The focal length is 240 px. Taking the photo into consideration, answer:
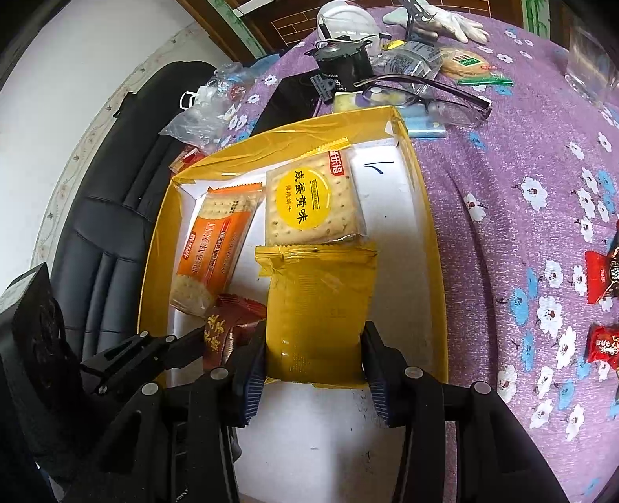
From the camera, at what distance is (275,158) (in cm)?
20.4

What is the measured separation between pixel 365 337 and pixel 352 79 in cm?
25.0

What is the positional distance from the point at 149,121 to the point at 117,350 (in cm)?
110.0

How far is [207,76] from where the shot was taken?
35.60 inches

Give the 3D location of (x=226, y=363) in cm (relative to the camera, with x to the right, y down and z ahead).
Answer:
(-3.2, 4.2, 8.2)

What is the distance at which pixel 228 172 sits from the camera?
0.219 m

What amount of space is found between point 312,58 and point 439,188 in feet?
0.989

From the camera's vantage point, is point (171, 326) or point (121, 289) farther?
point (121, 289)

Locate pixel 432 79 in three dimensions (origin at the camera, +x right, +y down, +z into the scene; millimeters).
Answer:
(121, -175, 173)

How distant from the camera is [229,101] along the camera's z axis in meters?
0.814

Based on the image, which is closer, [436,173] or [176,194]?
[436,173]

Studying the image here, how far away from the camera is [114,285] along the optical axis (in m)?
0.732

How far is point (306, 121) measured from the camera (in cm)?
17.2

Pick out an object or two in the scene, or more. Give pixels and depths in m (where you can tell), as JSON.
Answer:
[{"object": "box", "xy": [425, 238]}, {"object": "plain yellow packet", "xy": [319, 304], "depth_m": 0.102}]

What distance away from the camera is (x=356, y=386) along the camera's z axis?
0.094 metres

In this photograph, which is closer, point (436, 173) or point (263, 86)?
point (436, 173)

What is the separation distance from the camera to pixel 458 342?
0.382 ft

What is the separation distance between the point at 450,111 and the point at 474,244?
126 mm
